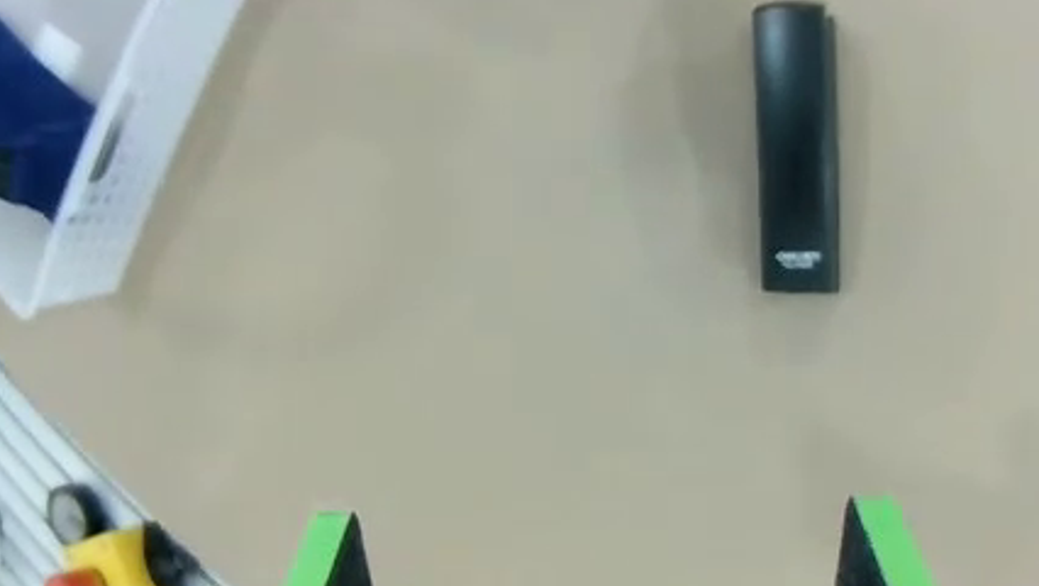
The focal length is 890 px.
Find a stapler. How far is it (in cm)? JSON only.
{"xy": [796, 142], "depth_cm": 32.4}
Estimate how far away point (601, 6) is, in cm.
39.4
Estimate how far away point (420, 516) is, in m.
0.418
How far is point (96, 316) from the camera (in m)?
0.480
